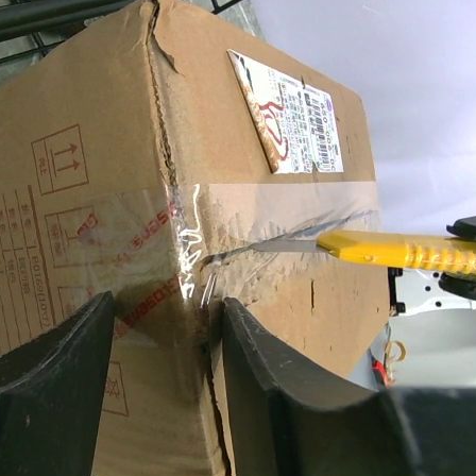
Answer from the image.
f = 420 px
* **the white label @ (293,114) side relative to gripper (left/right):** Right
* **depth reading for the white label @ (293,114):** 21 centimetres
* **the yellow utility knife @ (458,257) side-to-side offset:** Right: 10 centimetres
